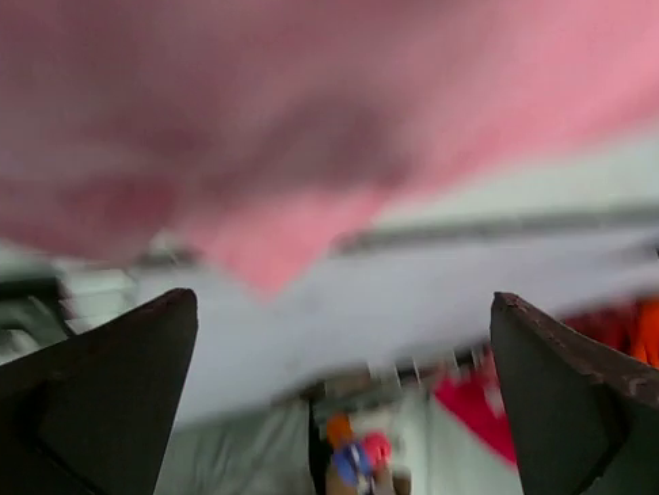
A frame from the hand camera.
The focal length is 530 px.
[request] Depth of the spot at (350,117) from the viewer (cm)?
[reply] Roughly 14.3cm.
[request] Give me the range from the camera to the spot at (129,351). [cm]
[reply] 11.1cm from the camera.
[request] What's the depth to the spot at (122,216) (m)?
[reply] About 0.164m.
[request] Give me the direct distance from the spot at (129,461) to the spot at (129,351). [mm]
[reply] I'd say 23mm.
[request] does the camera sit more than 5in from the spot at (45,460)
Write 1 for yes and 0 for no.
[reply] 0
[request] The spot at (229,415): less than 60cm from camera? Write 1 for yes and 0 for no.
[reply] 0
